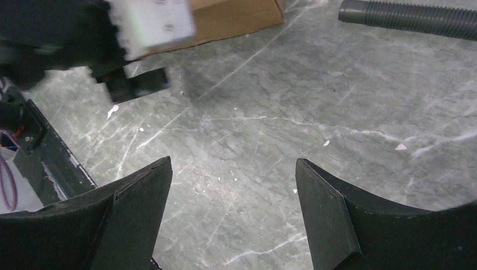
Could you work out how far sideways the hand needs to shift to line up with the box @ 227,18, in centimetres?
left by 1.6
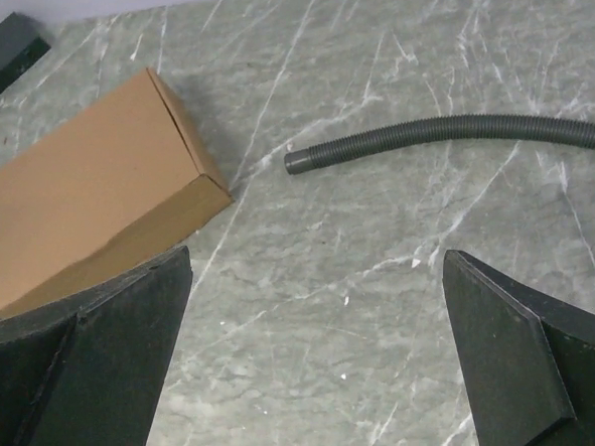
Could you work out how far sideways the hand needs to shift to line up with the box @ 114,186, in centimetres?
left by 22.8
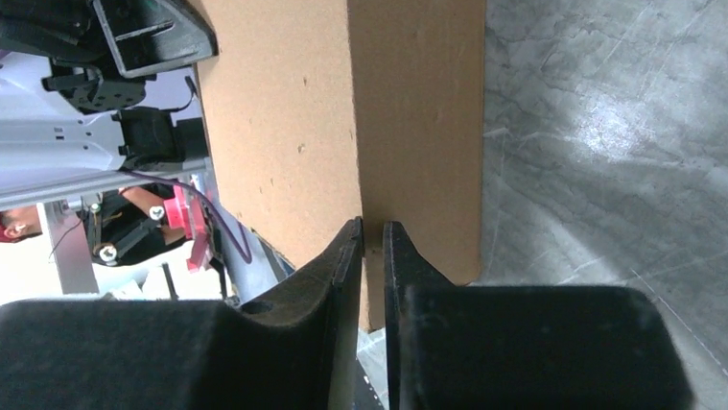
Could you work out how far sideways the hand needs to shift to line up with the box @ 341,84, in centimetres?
left by 1.1
